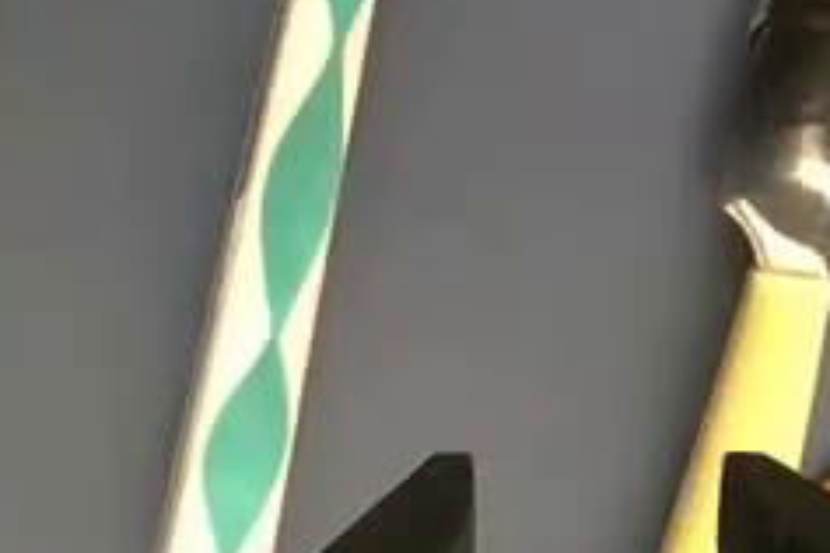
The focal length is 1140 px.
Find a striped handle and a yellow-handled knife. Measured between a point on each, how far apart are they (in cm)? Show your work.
Striped handle: pixel (292, 222), depth ~ 12.7 cm
Yellow-handled knife: pixel (761, 362), depth ~ 14.1 cm
Difference in the image plane ~ 5.7 cm
Depth difference = 14.1 - 12.7 = 1.4 cm
Distance = sqrt(difference in the image plane**2 + depth difference**2) = sqrt(5.7**2 + 1.4**2) = 5.9 cm
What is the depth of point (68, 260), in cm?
13.6
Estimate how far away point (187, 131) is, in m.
0.128
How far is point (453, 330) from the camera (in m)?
0.144
